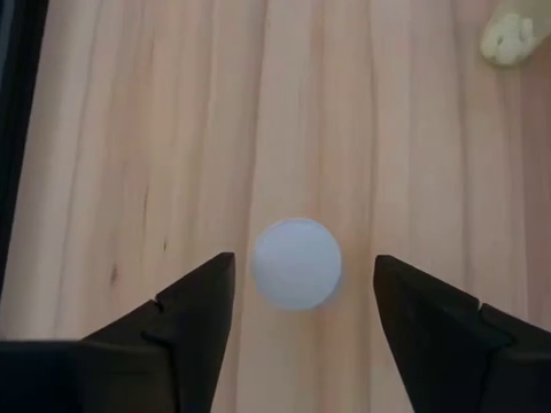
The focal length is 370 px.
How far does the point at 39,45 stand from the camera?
0.209 meters

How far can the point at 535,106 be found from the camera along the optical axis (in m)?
0.153

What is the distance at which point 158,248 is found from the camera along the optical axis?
176mm

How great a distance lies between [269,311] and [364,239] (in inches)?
2.03

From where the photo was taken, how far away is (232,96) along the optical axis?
181 mm

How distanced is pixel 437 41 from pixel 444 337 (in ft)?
0.470

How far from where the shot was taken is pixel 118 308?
175mm

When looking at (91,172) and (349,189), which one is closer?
(349,189)

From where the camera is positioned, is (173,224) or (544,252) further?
(173,224)

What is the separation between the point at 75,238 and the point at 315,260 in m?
0.140

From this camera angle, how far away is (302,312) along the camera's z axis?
158mm

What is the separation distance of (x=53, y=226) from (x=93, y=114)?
2.43 inches

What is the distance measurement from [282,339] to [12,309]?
0.456 feet

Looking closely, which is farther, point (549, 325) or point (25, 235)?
point (25, 235)

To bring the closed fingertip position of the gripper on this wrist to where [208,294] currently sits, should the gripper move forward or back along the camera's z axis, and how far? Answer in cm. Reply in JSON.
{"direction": "back", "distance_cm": 3.0}

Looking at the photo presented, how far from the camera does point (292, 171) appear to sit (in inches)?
6.66

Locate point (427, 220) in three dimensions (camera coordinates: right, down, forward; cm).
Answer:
(6.3, 0.6, 15.4)

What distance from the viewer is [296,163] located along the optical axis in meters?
0.169

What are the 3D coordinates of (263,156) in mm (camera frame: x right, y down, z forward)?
(-6, -23, 173)

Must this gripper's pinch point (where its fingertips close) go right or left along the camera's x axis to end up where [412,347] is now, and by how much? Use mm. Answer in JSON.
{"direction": "right", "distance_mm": 20}

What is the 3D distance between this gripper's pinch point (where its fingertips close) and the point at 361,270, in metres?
0.054

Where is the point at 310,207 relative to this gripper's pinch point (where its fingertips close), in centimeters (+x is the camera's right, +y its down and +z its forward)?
(0.5, -2.0, 5.6)

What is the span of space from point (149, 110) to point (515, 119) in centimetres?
16.8

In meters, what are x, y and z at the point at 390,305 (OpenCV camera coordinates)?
(0.029, 0.025, 0.094)

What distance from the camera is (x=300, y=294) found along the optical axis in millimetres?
99
